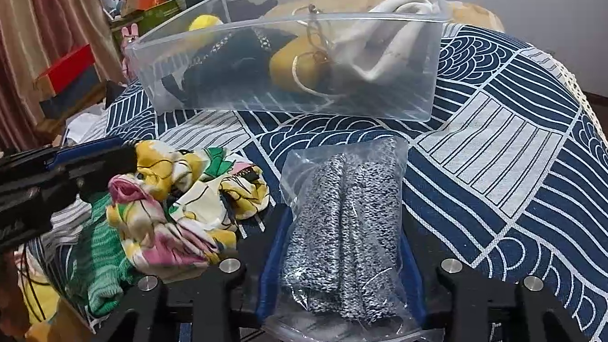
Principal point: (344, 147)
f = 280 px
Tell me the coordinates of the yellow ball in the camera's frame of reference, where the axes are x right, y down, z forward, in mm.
(-135, -123, 241)
